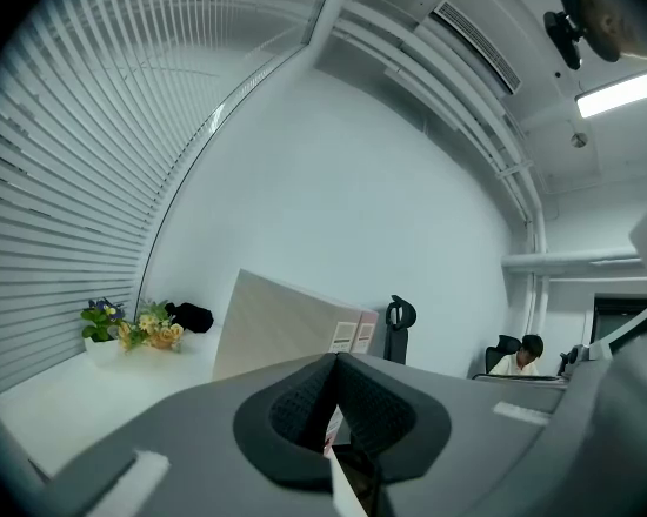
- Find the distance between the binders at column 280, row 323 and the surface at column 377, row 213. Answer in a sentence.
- A string stretched from the binders at column 280, row 323 to the surface at column 377, row 213 would measure 99.1 cm.
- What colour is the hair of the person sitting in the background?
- Black
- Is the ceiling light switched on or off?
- Switched on
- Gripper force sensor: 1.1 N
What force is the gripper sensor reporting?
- The gripper force sensor is reporting 1.1 N.
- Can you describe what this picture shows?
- It is a wide-angle view of an office with window blinds, small flowers on a ledge, boxy files with labels, and a person sitting with their head down in the background.
